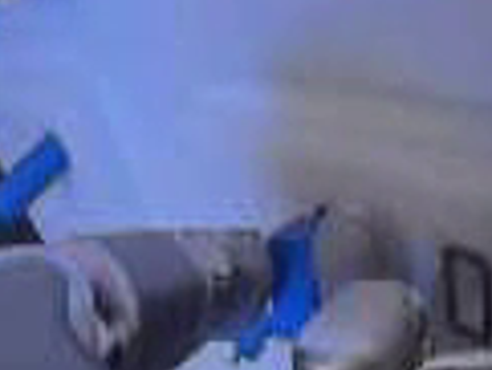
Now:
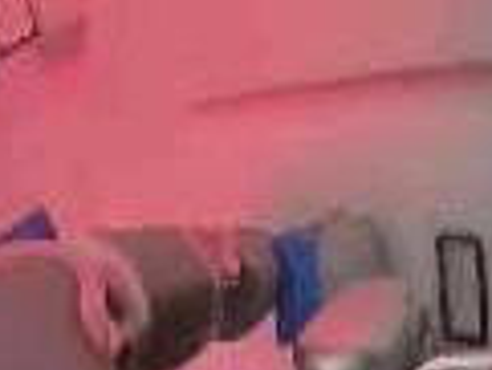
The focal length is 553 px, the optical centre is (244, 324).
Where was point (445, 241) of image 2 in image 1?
[444, 251]
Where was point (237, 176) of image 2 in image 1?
[246, 141]
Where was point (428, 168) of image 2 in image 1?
[442, 177]
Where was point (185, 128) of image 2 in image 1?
[188, 86]
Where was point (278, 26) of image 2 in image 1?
[279, 16]
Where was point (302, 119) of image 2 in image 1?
[310, 103]
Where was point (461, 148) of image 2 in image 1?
[477, 166]
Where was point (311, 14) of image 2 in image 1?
[314, 11]
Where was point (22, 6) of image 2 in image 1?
out of view
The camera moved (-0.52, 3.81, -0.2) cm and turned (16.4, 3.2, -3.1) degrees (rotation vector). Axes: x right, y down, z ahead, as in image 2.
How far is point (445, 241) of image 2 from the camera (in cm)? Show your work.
Same point in image 1: (444, 251)
Lens distortion: too large to triangulate
Depth by eye ≈ 12.0 cm
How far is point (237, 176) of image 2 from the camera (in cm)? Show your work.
Same point in image 1: (246, 141)
Lens distortion: too large to triangulate
Depth by eye ≈ 16.1 cm
